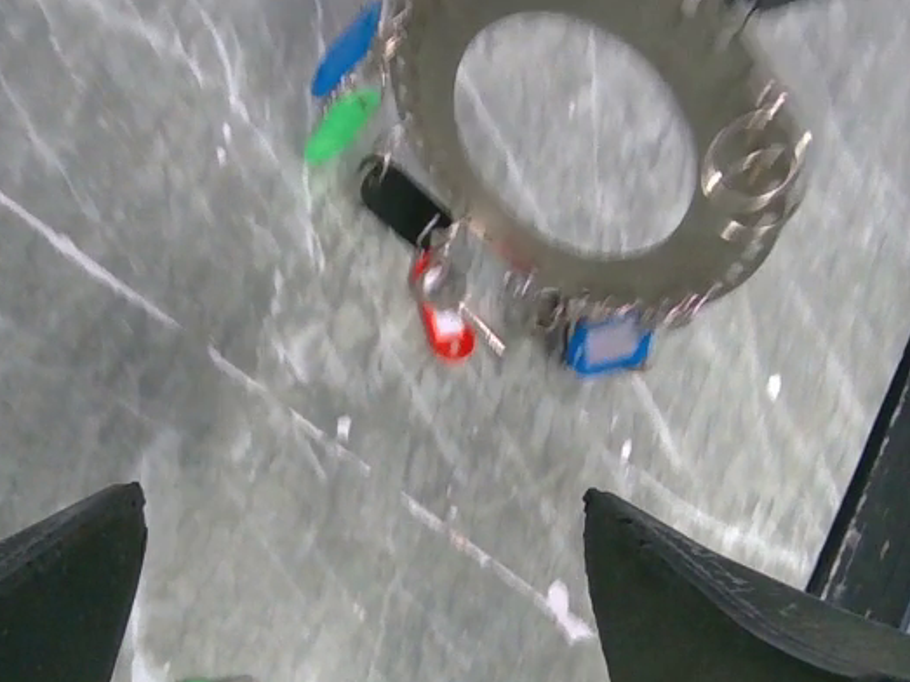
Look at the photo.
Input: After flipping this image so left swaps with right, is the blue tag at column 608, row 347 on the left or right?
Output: Left
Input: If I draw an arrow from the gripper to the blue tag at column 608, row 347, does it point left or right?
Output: Right
